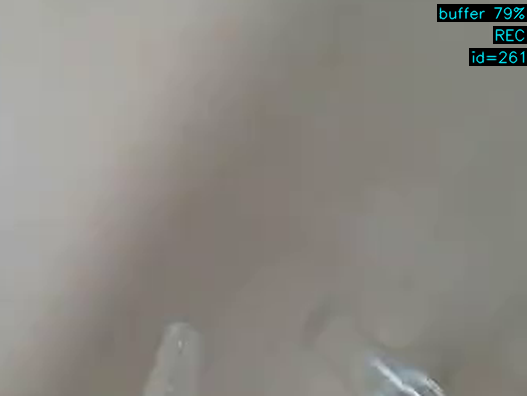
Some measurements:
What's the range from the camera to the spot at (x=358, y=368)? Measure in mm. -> 486 millimeters
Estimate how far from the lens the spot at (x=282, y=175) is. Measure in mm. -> 459 millimeters
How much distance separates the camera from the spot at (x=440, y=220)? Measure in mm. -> 489 millimeters
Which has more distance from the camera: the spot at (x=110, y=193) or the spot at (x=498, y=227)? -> The spot at (x=498, y=227)
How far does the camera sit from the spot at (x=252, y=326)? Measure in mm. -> 464 millimeters
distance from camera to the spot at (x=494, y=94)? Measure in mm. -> 488 millimeters
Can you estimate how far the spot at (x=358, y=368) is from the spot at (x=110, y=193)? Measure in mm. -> 240 millimeters
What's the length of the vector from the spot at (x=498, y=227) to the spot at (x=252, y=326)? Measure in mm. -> 208 millimeters
